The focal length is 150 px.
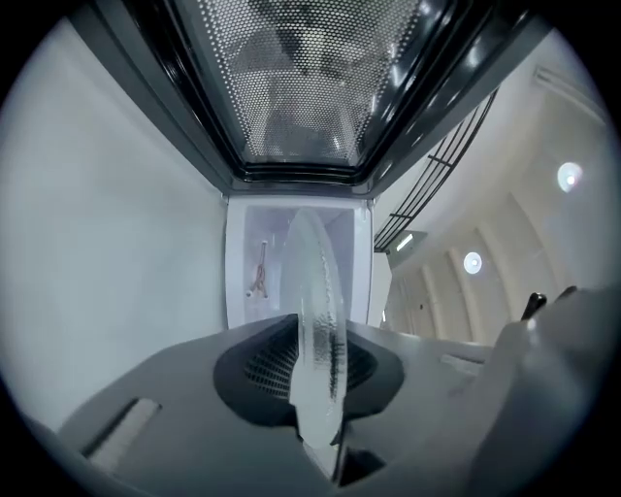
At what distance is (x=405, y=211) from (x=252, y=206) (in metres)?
3.680

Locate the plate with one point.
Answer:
(315, 291)

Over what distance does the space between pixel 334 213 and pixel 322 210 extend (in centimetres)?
2.4

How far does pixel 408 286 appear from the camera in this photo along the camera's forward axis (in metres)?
4.826

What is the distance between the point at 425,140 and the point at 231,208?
25.5 cm

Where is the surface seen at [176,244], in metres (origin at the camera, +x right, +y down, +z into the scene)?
(-0.154, -0.004, 0.140)

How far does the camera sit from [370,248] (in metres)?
0.224

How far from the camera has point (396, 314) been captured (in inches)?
198.23

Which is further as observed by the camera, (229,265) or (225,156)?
(229,265)

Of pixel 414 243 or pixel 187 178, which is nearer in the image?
pixel 187 178

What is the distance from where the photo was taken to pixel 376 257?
12.614 feet

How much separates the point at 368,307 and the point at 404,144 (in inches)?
8.81

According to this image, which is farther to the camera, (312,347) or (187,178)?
(187,178)

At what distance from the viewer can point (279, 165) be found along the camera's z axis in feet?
0.537

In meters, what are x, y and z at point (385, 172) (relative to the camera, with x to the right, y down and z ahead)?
(0.082, -0.079, 0.134)

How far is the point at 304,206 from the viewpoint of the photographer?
0.733 feet

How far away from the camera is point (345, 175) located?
6.73 inches

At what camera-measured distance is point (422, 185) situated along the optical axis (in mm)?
2343
